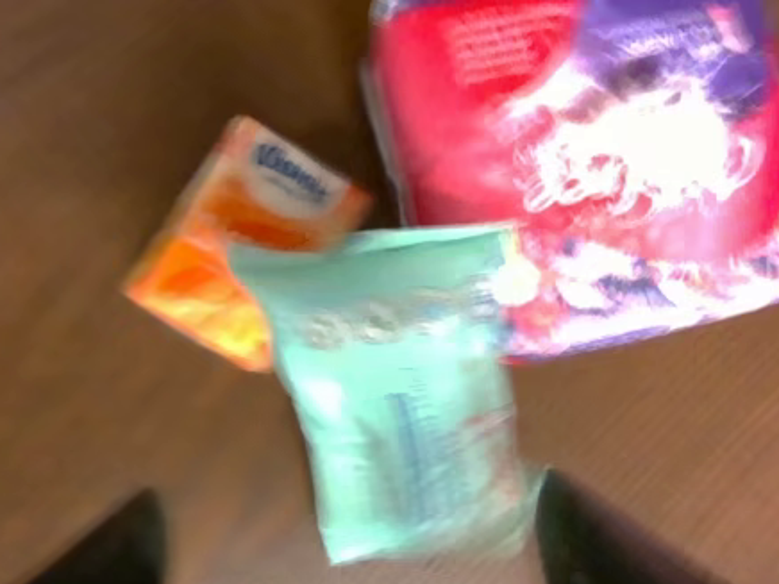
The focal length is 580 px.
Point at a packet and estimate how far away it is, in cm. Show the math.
Position in the image: (263, 199)
Opposite edges: (190, 335), (304, 154)
Apparent span = √((304 - 190)² + (335 - 154)²) = 214 px
Physical span ≈ 7.4 cm
Depth = focal length · physical span / apparent span = 580 · 7.4 / 214 = 20.1 cm
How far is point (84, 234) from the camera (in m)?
0.22
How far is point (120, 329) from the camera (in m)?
0.22
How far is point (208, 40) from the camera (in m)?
0.23
